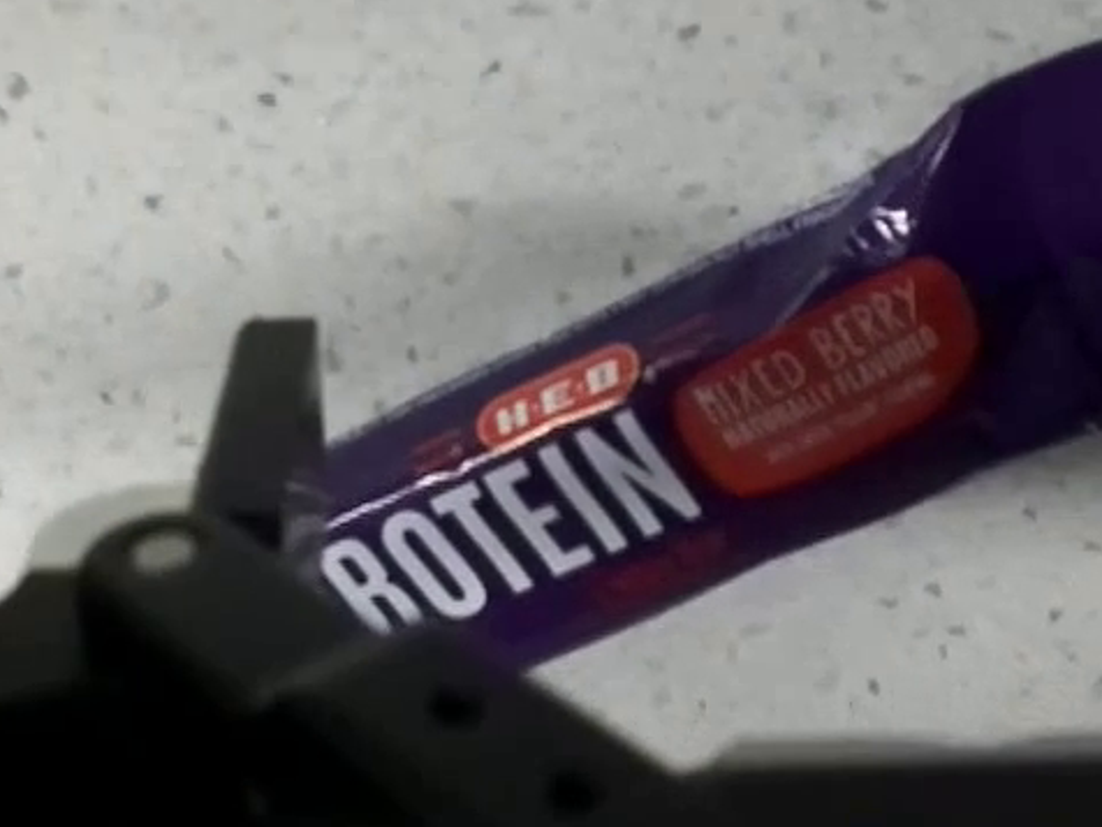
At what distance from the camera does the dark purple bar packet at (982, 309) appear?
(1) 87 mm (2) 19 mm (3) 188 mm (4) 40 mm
(3) 188 mm
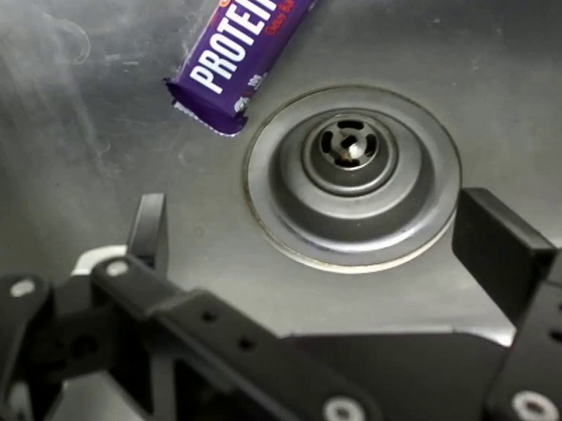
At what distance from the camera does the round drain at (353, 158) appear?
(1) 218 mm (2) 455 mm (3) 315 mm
(3) 315 mm
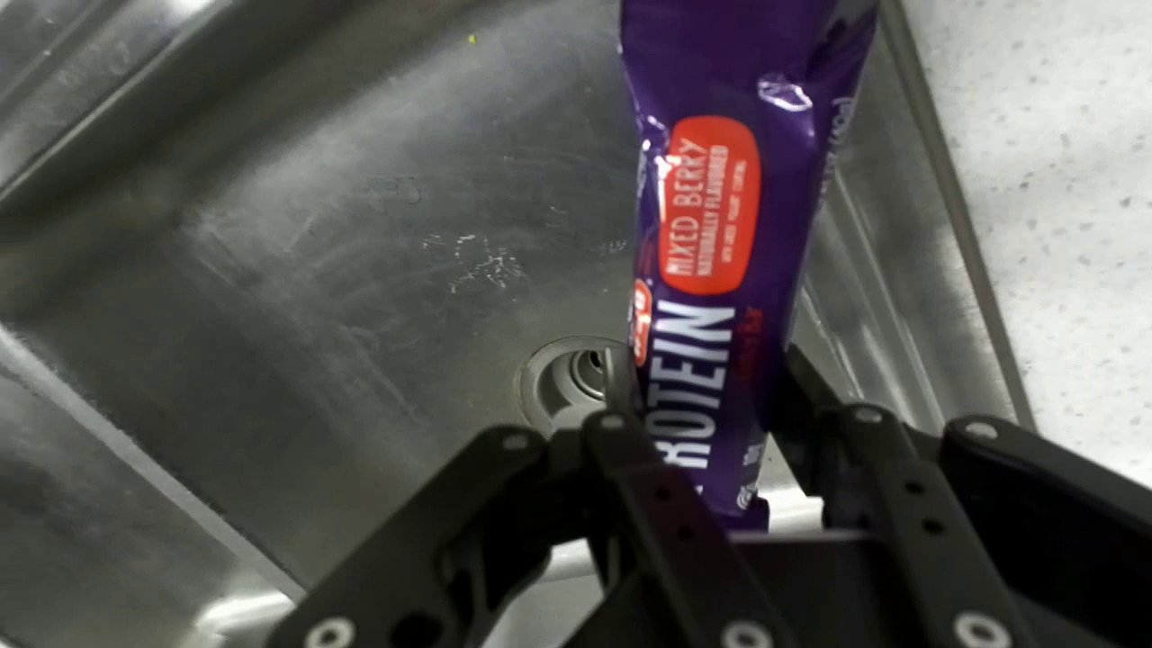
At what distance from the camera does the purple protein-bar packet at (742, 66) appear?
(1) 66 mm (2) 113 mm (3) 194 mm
(2) 113 mm
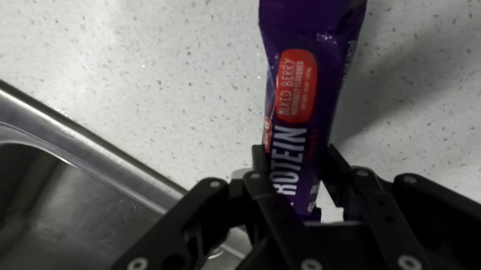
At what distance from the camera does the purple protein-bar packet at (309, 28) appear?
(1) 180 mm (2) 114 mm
(2) 114 mm
